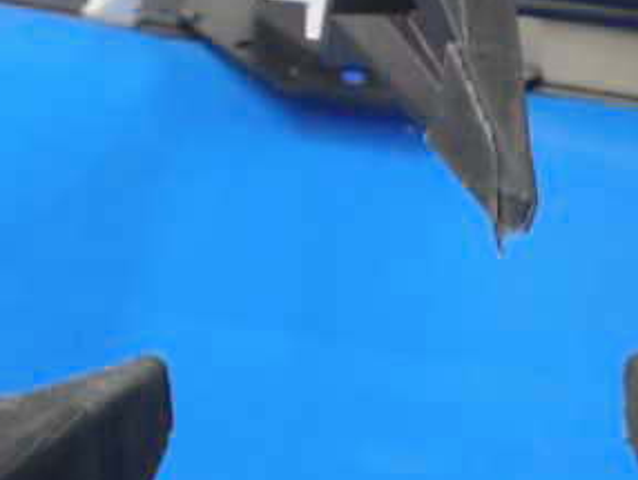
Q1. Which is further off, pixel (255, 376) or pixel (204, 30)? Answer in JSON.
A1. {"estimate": "pixel (204, 30)"}

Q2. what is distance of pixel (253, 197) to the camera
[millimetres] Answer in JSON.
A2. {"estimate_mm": 689}

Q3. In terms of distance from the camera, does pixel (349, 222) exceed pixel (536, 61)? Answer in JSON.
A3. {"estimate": false}

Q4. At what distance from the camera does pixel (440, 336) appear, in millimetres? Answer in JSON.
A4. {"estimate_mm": 626}

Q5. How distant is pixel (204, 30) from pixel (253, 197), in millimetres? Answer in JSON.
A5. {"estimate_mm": 133}

